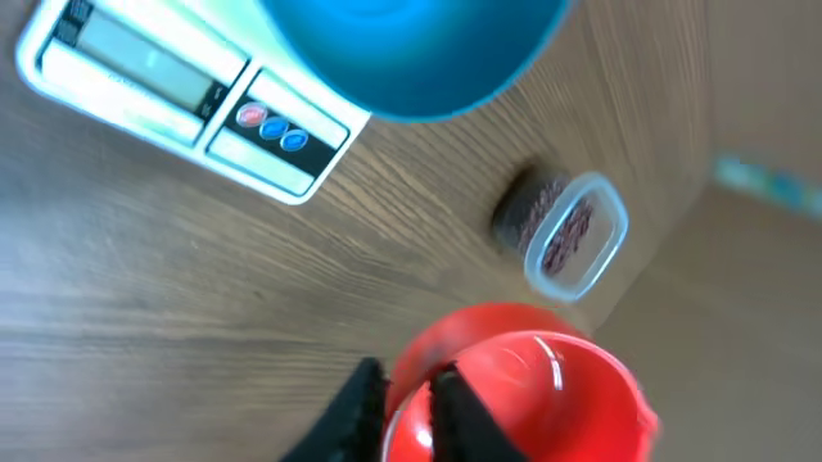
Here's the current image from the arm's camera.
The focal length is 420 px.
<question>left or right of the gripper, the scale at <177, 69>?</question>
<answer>left</answer>
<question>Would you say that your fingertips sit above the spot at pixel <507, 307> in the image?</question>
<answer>no</answer>
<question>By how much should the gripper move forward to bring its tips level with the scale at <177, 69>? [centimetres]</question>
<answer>approx. 13.7 cm</answer>
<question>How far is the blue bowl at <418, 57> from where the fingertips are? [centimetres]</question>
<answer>approx. 18.1 cm</answer>
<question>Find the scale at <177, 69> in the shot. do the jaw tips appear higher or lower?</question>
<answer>lower</answer>
